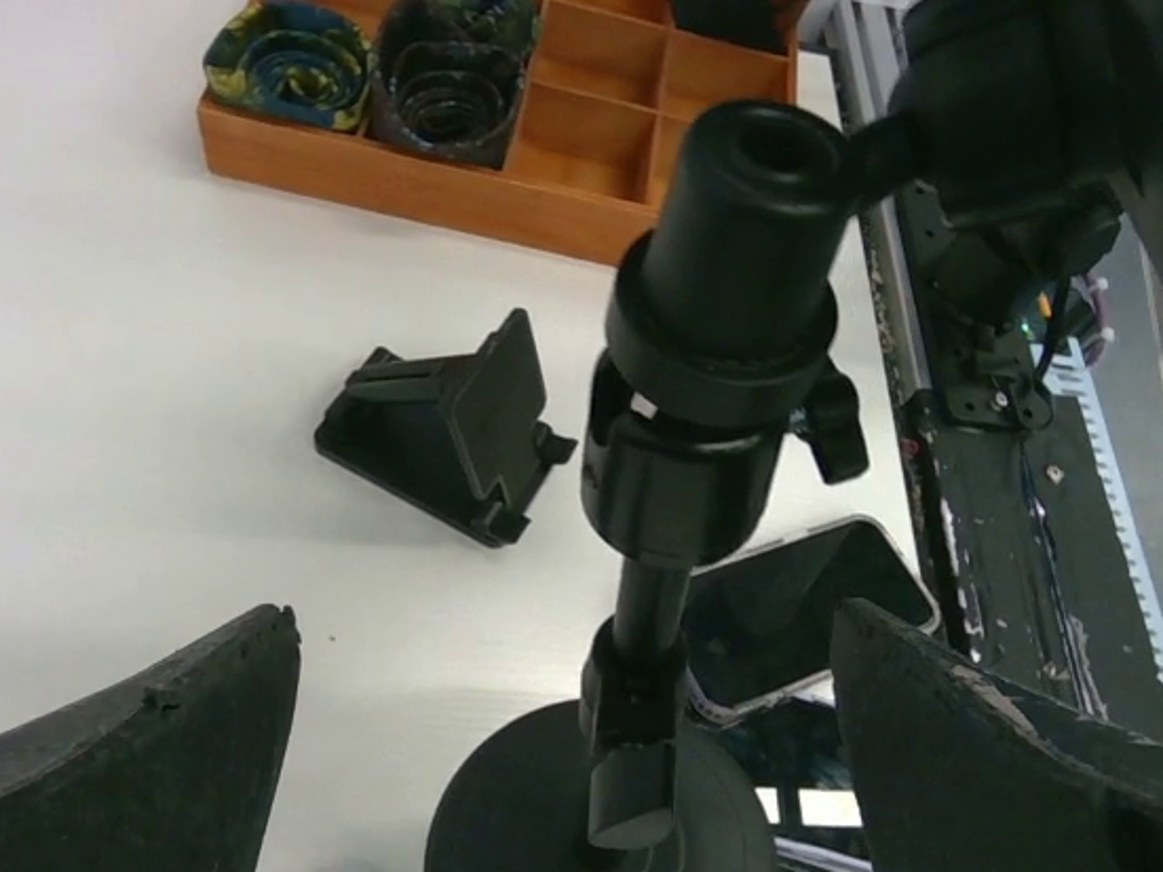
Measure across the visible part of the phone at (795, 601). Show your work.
True size ≈ 8.0 cm
Opposite edges: (775, 543), (826, 689)
Size in pixels = √((826 - 775)² + (689 - 543)²) = 155 px
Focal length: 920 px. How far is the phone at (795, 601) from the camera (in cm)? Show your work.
Distance from the camera = focal length × true size / size in pixels = 920 × 8.0 / 155 = 47.5 cm
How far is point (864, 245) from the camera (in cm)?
62.5
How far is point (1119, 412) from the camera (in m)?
0.589
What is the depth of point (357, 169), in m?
0.520
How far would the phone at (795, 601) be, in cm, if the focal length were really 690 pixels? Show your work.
Distance from the camera = focal length × true size / size in pixels = 690 × 8.0 / 155 = 35.6 cm
